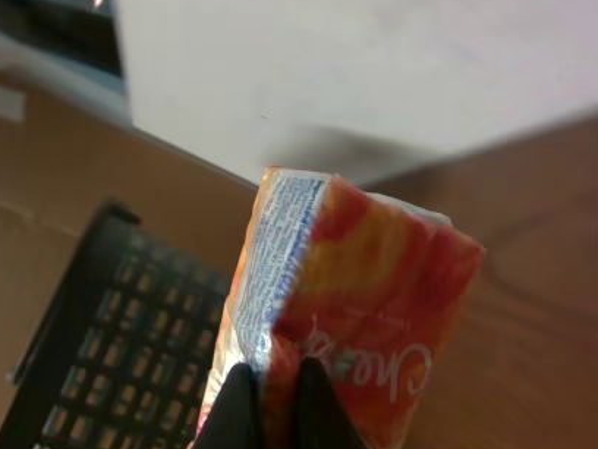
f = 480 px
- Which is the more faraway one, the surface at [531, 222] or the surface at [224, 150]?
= surface at [224, 150]
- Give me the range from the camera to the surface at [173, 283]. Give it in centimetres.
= 43.8
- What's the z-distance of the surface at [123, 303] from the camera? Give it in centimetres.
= 41.3
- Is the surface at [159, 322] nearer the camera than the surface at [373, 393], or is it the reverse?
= surface at [373, 393]
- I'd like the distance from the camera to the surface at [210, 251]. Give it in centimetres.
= 88.7
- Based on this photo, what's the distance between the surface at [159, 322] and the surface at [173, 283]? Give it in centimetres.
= 3.7
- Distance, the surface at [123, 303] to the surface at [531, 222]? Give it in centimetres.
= 33.1
